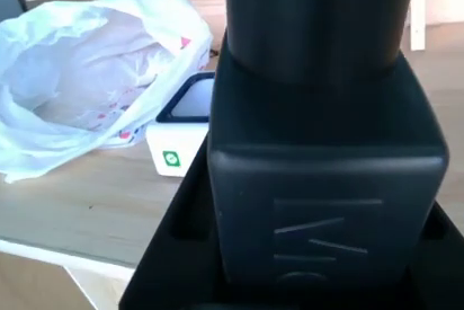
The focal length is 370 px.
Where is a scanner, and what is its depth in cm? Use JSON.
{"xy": [185, 126], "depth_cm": 33.9}
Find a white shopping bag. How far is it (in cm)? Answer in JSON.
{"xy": [77, 76], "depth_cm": 63.6}
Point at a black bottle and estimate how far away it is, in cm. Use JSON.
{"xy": [320, 155], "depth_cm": 5.5}
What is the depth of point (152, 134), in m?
0.35
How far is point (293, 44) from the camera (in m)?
0.06
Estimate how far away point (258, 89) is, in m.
0.07
